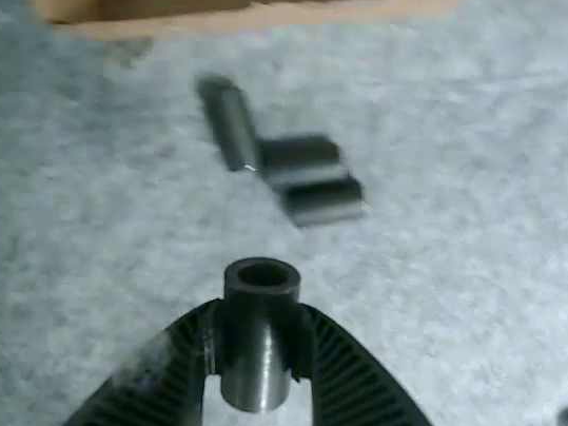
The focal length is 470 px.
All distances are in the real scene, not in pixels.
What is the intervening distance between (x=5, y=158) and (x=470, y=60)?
0.223 metres

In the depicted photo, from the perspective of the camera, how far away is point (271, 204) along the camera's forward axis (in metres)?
0.232

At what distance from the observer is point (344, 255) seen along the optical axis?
237mm

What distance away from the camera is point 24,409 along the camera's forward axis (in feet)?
0.842

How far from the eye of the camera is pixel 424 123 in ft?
0.734

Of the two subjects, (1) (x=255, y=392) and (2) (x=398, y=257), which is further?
(2) (x=398, y=257)

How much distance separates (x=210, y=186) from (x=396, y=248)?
97 millimetres

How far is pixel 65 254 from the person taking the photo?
23.9 centimetres

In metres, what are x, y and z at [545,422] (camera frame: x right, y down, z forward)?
(0.141, 0.113, 0.253)

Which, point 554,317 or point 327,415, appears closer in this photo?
point 327,415

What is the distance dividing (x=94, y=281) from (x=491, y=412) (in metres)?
0.220

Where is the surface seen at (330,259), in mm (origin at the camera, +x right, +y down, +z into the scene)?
(23, 24, 237)

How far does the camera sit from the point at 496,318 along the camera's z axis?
0.242 metres

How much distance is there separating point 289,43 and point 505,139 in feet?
0.360

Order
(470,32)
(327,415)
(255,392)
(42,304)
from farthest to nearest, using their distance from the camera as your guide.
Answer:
1. (42,304)
2. (470,32)
3. (255,392)
4. (327,415)

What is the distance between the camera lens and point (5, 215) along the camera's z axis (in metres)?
0.236

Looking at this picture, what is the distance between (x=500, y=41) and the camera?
216mm

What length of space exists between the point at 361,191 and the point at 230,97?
0.075 metres

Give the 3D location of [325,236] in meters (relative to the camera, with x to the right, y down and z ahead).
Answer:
(0.020, 0.012, 0.235)

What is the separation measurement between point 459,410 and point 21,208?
0.815ft

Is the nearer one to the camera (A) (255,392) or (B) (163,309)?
(A) (255,392)

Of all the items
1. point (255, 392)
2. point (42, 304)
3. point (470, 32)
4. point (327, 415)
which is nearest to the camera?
point (327, 415)

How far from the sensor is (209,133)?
0.226 metres
